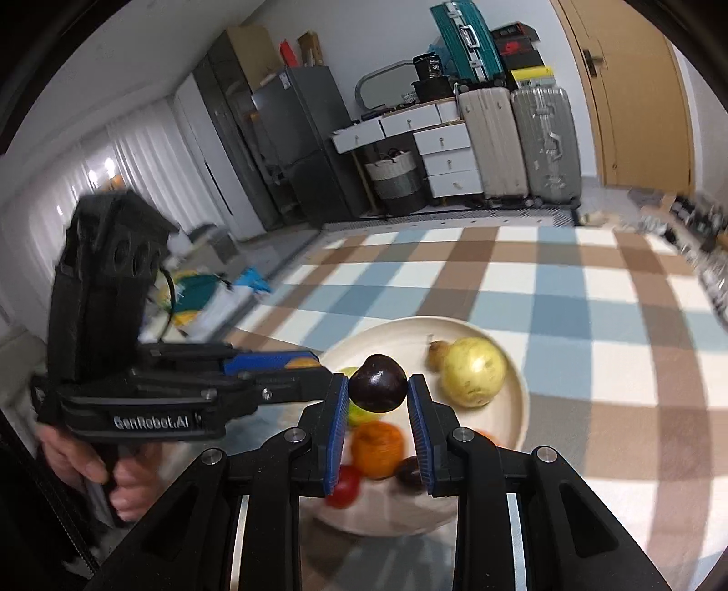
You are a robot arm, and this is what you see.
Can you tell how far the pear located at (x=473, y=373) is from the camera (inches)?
Approx. 7.0in.
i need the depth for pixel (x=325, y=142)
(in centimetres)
Approx. 183.1cm.
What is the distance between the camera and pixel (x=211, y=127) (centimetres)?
Approx. 215.3cm.
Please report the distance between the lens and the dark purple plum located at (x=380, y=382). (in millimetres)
Approx. 116mm.
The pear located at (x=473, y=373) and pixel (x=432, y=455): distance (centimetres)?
Approx. 11.4cm.
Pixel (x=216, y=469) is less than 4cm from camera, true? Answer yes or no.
No.
